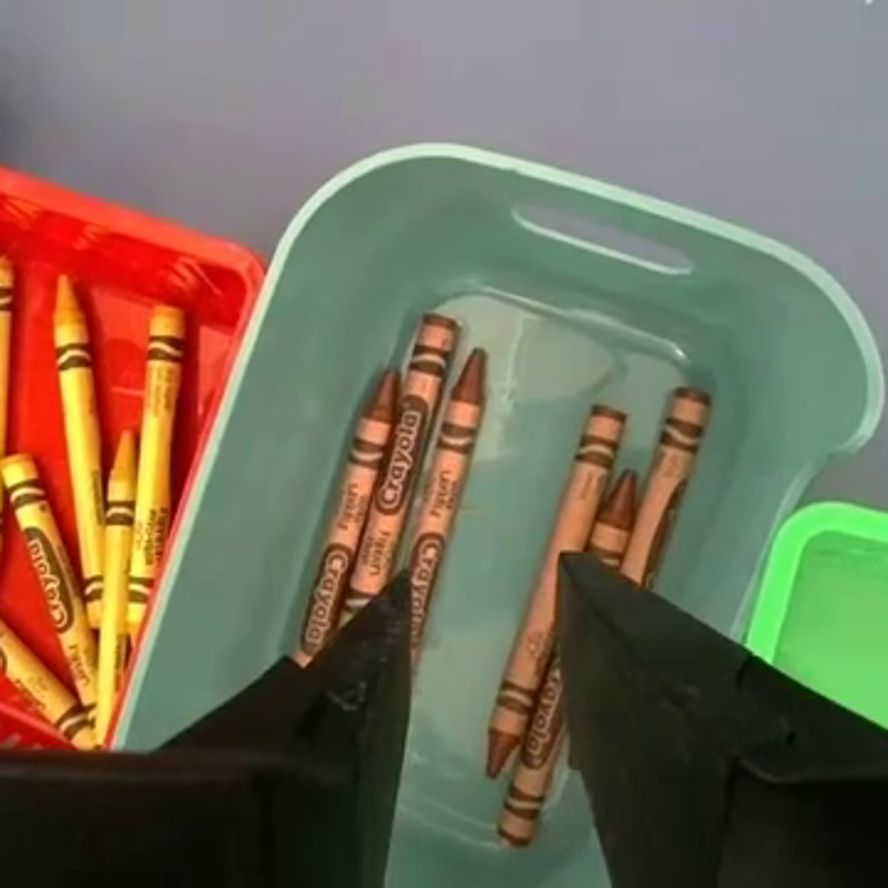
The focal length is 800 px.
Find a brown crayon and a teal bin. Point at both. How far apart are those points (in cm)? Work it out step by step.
Brown crayon: pixel (605, 427), depth: about 18.0 cm
Teal bin: pixel (620, 297), depth: about 17.3 cm
Offset across the image: about 2.8 cm
Depth offset = 18.0 - 17.3 = 0.7 cm
Total distance = sqrt(offset across the image^2 + depth offset^2) = sqrt(2.8^2 + 0.7^2) = 2.9 cm
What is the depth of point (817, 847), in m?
0.051
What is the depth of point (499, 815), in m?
0.190
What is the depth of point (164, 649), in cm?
15.2
